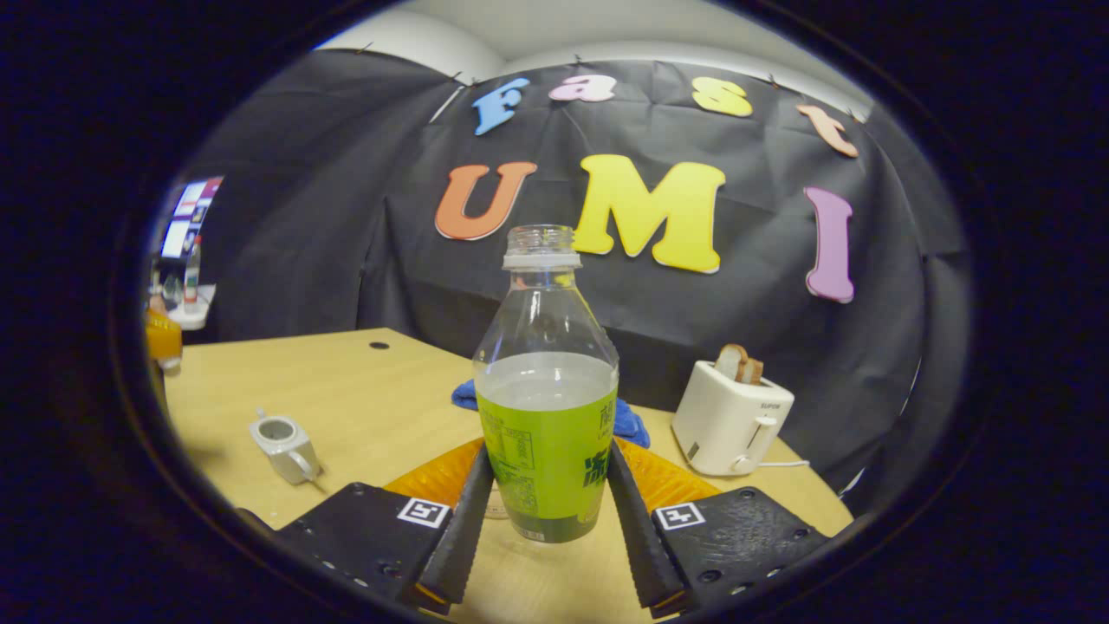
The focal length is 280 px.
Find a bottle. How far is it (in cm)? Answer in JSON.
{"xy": [544, 358], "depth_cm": 9.7}
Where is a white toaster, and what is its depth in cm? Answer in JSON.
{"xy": [733, 412], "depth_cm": 28.6}
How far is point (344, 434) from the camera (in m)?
0.261
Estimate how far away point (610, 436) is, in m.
0.110
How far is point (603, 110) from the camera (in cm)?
65.0
